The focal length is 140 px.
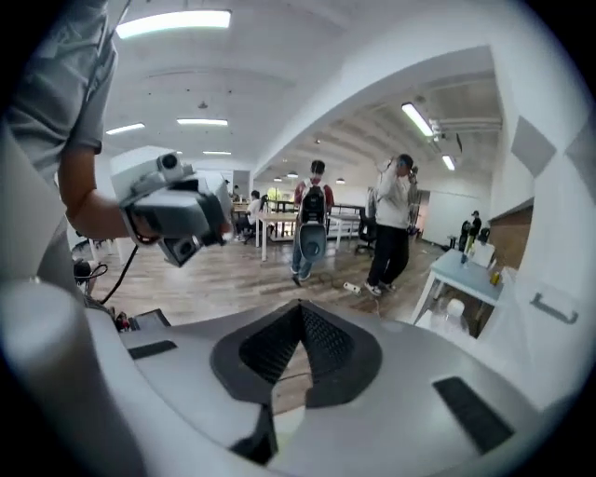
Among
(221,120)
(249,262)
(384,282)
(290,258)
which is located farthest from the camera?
(221,120)

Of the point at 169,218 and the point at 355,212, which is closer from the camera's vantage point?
the point at 169,218

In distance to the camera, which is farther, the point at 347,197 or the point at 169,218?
the point at 347,197

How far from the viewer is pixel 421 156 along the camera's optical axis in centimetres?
394.5

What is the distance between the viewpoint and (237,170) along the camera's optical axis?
5623 millimetres

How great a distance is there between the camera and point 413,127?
2.652 metres

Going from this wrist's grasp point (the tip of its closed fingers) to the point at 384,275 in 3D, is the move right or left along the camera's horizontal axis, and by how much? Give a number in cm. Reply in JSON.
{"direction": "right", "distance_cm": 123.3}

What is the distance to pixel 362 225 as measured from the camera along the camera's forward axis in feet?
10.076

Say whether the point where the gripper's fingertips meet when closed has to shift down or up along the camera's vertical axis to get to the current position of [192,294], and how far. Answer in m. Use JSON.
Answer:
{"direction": "down", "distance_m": 0.607}

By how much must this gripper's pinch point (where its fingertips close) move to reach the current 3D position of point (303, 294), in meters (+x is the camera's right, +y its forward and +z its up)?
(0.050, 1.533, -0.647)

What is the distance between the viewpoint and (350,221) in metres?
3.212

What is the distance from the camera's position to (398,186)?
1309 mm

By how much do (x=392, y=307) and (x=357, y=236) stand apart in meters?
3.253

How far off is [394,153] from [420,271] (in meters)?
4.598

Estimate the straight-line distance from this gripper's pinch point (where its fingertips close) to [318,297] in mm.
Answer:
1658

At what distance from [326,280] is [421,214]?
18.202ft

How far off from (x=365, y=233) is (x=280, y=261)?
198.1 cm

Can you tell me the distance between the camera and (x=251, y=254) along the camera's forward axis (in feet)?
8.346

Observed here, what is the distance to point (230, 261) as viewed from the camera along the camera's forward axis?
220.3 centimetres

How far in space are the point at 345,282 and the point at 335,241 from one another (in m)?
1.902

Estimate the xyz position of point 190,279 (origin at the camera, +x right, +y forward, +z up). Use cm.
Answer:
(-145.7, 157.7, -56.1)

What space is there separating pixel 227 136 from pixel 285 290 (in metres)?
5.406

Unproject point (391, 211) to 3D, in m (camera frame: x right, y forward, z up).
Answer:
(1.023, 1.402, 0.279)

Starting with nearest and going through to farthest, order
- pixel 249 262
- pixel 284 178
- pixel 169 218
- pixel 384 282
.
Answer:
1. pixel 169 218
2. pixel 384 282
3. pixel 249 262
4. pixel 284 178

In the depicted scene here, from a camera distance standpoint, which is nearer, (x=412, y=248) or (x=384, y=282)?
(x=384, y=282)

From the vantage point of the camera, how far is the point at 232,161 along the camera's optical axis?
223.50 inches

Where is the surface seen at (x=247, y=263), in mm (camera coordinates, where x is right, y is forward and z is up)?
(-859, 2226, -430)
